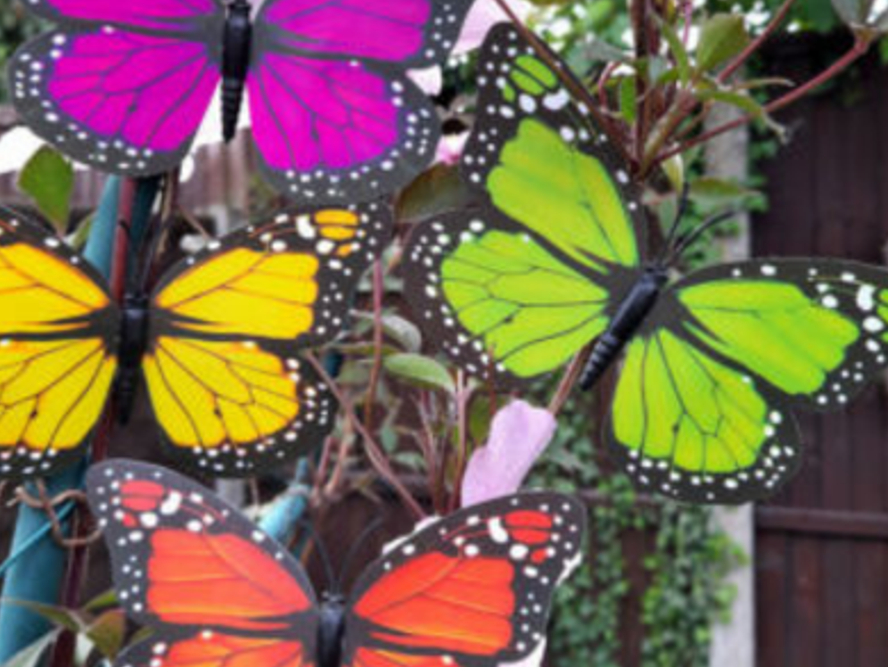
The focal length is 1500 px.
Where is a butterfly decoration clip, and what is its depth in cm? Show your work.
Position in the image: (631, 306)
Edges: (463, 174), (836, 406)
Apparent span = √((836 - 463)² + (406 - 174)²) = 439 px
True span ≈ 13.5 cm
Distance = focal length · true span / apparent span = 1500 · 13.5 / 439 = 46.1 cm
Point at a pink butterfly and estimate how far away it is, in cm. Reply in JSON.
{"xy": [212, 39], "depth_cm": 44.5}
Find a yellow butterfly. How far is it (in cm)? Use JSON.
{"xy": [94, 340], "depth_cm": 44.6}
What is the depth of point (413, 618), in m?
0.46
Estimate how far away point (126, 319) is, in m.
0.45
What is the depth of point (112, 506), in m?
0.43
